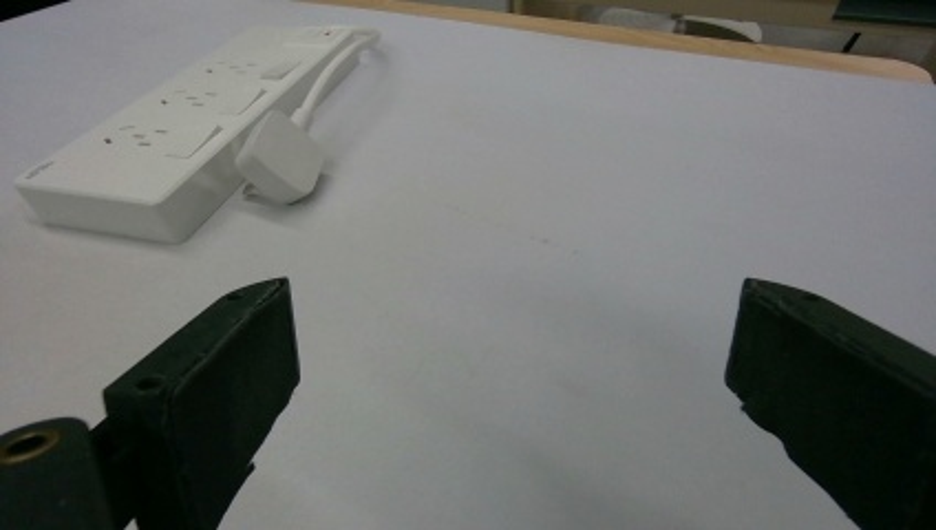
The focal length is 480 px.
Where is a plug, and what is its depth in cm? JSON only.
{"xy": [281, 157], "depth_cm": 22.9}
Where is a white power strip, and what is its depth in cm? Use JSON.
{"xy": [142, 179], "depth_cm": 22.1}
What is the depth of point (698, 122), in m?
0.28
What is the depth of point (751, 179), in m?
0.24
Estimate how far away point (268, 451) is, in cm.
15.0
